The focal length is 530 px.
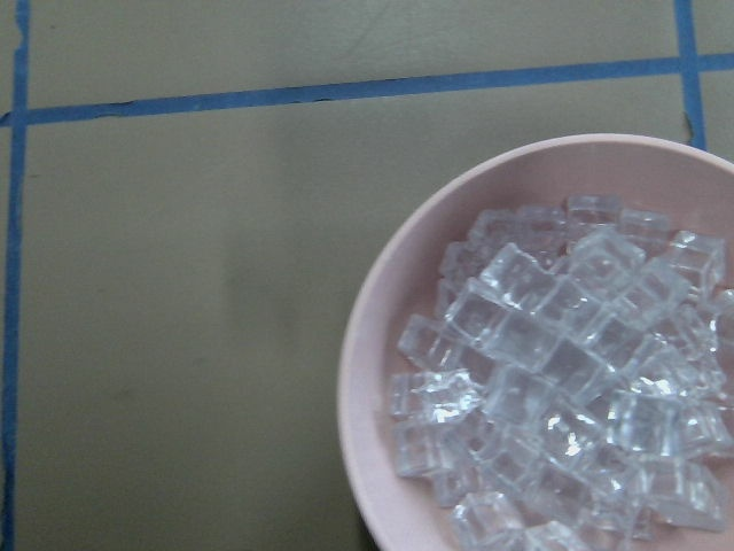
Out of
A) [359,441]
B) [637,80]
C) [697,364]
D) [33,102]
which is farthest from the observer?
[33,102]

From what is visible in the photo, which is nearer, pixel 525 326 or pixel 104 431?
pixel 525 326

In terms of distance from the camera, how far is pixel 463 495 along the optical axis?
9.81 inches

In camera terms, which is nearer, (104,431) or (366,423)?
(366,423)

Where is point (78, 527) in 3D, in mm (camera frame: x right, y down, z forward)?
(-168, 147, 306)

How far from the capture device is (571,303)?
0.791ft

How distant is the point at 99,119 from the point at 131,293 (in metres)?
0.110

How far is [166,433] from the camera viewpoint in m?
0.308

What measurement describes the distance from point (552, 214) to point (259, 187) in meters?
0.167

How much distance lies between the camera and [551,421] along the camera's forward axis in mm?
237

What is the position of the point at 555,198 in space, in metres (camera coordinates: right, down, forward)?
(0.088, -0.036, 0.251)

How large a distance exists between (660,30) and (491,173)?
184mm

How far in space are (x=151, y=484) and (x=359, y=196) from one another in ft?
0.675

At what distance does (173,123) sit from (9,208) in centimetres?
11.5

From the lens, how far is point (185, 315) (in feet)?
1.027

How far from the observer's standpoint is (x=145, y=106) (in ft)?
1.072

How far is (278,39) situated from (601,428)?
280 mm

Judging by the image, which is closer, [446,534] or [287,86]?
[446,534]

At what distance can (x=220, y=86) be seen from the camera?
0.324 metres

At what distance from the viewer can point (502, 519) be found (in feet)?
0.800

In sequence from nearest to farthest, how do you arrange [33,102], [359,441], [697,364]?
[359,441] < [697,364] < [33,102]

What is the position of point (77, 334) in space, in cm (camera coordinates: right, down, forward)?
(-17.4, 3.6, 31.6)

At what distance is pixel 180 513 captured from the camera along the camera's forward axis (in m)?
0.303
